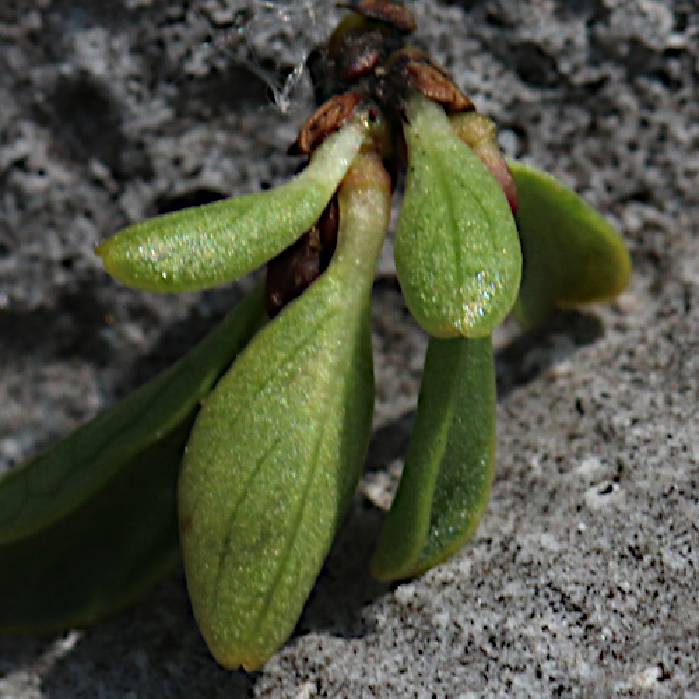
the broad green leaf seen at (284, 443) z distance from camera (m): 0.044
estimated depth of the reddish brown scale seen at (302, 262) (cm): 4.7
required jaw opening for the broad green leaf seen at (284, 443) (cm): 0.5
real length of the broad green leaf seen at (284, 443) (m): 0.017
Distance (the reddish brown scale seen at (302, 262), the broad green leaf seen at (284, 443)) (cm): 0.7
